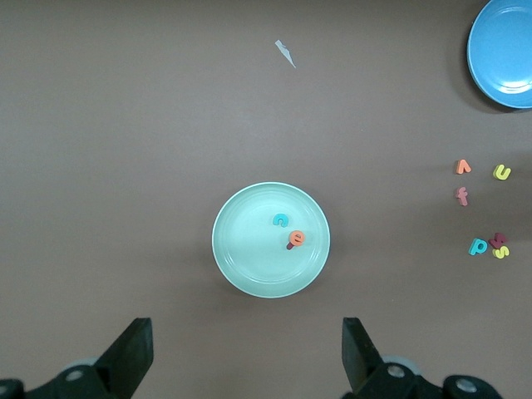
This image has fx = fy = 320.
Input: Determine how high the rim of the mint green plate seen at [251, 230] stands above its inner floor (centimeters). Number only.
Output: 2
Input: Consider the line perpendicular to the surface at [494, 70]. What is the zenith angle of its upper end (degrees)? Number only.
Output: 3
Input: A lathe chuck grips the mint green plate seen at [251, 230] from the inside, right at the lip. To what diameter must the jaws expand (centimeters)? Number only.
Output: 18
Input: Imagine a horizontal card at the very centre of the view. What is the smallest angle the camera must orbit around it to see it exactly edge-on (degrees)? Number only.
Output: 86
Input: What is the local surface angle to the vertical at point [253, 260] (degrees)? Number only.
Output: 88
